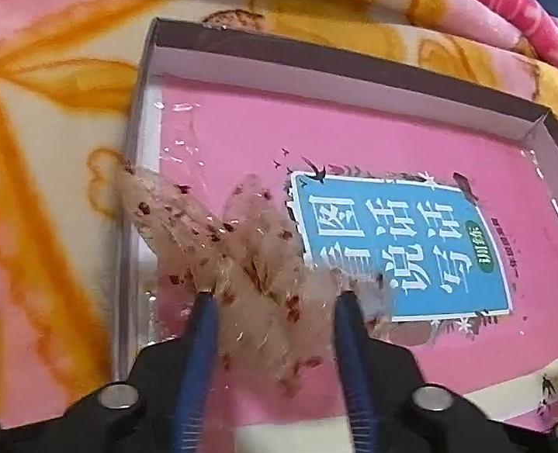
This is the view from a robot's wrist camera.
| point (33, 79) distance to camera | 22.1 cm. |
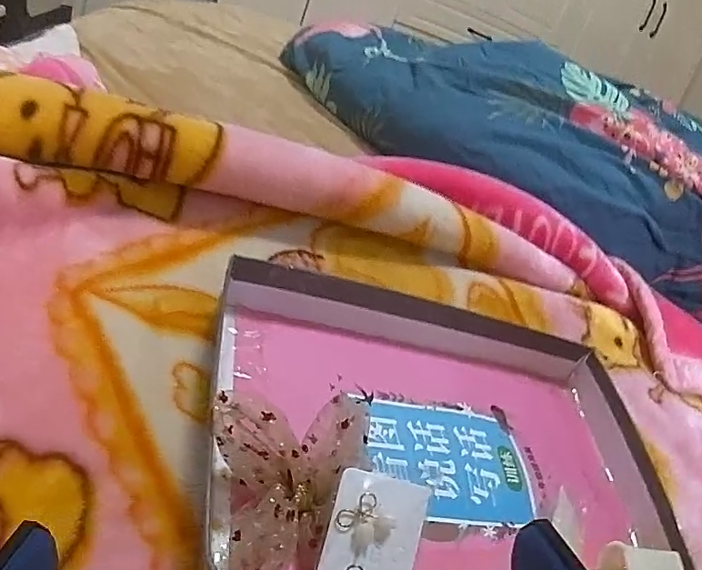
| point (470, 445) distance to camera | 33.5 cm. |
